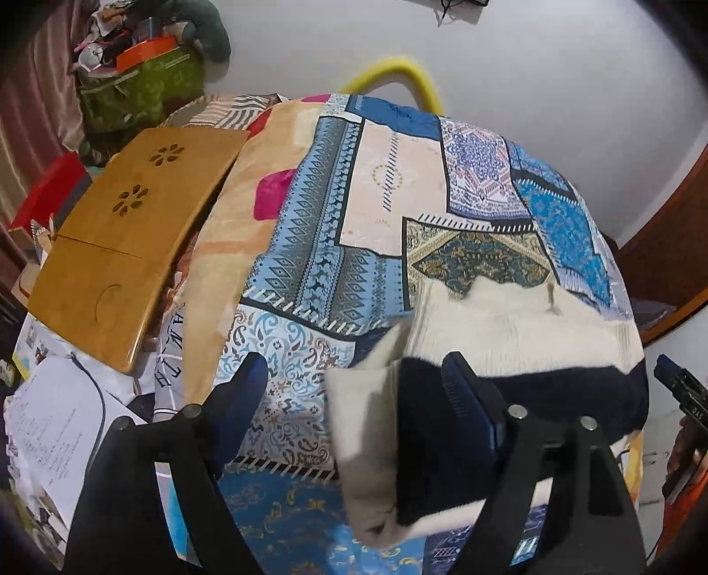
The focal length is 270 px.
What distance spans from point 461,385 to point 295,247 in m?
0.276

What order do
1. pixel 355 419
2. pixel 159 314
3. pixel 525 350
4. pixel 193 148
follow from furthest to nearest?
pixel 193 148
pixel 159 314
pixel 525 350
pixel 355 419

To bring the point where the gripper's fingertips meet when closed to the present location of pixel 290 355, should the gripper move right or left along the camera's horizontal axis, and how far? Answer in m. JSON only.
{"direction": "left", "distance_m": 0.058}

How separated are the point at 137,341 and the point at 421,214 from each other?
1.485 feet

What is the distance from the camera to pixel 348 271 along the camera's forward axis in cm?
32.8

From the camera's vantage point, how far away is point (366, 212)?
15.61 inches

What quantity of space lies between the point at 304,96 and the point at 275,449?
142.0cm

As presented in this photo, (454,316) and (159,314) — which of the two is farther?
(159,314)

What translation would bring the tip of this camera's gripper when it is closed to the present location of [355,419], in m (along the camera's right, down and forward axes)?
(0.001, 0.066, 0.057)

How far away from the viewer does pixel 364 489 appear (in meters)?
0.158

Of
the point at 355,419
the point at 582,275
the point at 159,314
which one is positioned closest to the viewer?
the point at 355,419

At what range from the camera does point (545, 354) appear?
0.215m

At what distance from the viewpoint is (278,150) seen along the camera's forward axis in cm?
41.1

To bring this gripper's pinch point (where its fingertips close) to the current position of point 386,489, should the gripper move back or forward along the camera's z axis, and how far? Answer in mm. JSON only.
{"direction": "forward", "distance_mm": 26}

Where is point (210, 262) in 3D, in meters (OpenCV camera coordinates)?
(-0.174, -0.028, 0.295)

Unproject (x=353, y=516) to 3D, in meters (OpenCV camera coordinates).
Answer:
(-0.001, 0.173, 0.149)

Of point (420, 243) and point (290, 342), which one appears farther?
point (420, 243)

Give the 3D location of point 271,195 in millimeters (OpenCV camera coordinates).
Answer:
(-120, -129, 362)

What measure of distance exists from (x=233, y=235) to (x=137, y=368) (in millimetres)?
234

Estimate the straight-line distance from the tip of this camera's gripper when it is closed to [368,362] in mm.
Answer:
91

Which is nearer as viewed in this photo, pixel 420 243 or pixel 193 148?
pixel 420 243

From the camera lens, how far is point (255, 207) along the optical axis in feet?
1.159

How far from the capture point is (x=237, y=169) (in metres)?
0.414

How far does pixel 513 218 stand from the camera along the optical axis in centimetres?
41.8

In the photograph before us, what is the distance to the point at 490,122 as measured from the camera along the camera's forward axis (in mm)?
1089

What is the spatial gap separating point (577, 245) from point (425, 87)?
1.002m

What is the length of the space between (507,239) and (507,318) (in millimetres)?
204
